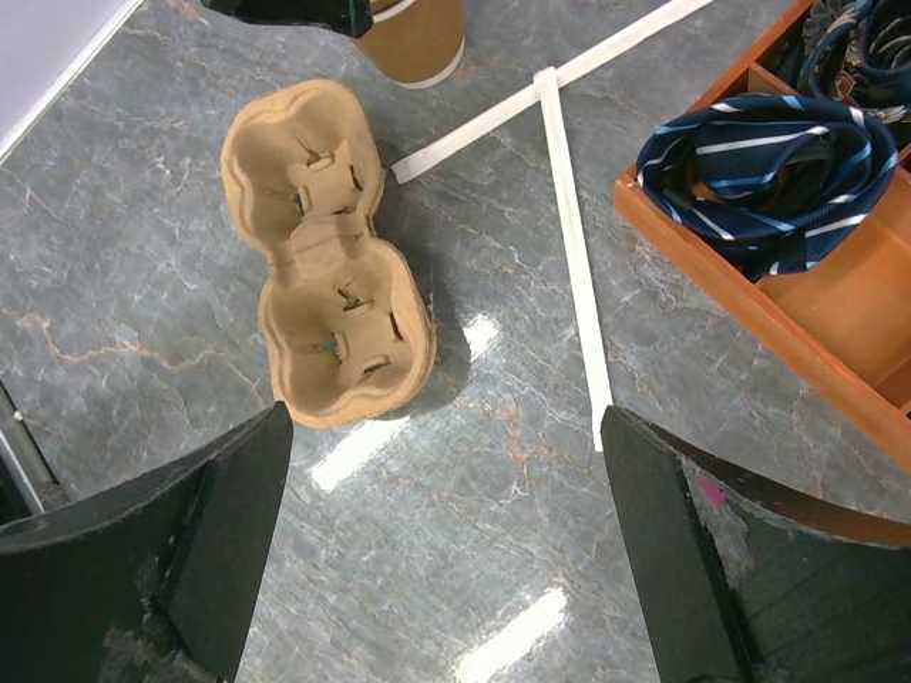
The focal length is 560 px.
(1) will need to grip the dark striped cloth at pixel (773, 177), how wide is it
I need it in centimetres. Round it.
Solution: roughly 9cm
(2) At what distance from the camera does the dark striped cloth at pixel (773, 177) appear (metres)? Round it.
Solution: roughly 0.25m
